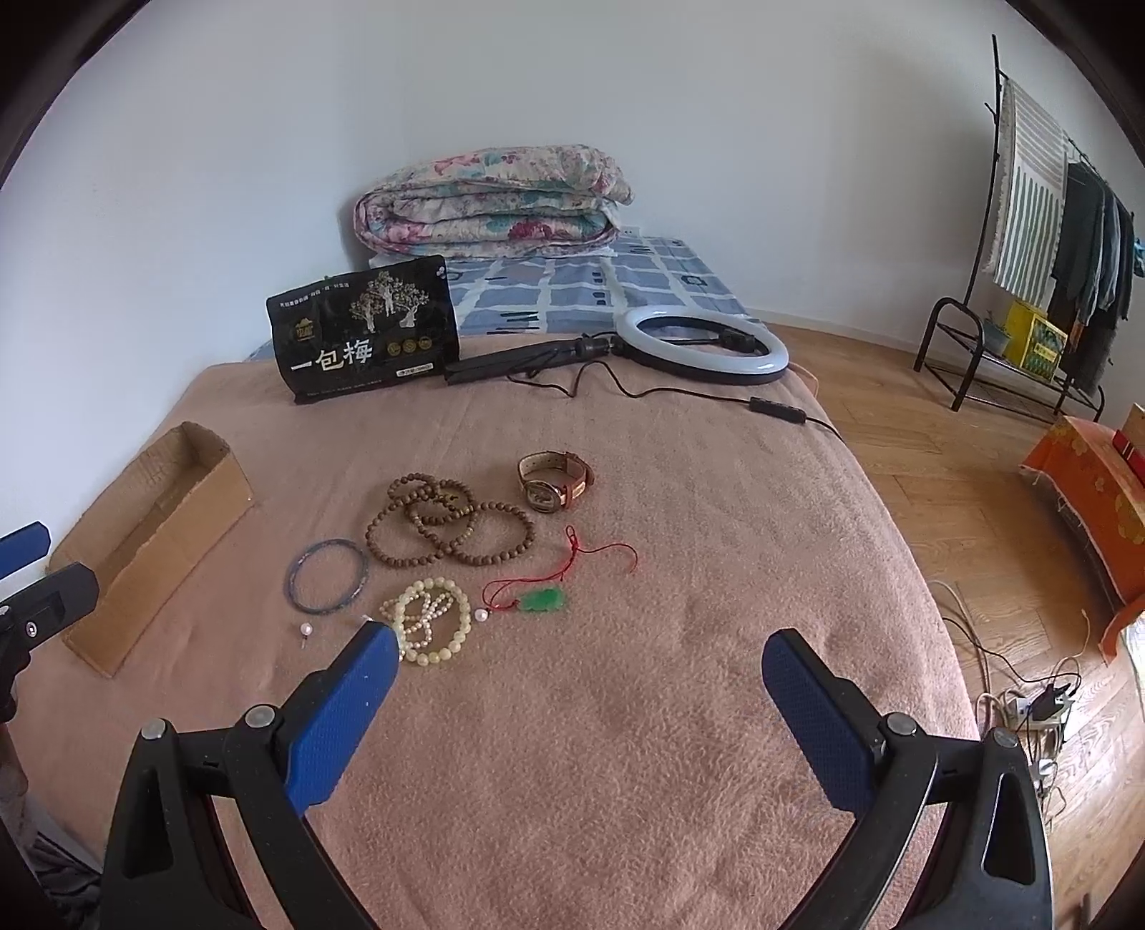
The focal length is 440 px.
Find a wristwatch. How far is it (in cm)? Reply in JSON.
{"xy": [546, 498], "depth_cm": 34.6}
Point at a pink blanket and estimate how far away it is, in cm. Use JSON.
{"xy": [602, 763], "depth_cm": 20.9}
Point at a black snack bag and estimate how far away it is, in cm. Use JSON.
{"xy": [379, 328], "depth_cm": 46.5}
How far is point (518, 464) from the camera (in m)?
0.366
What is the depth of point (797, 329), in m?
1.566
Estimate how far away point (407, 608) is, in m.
0.279
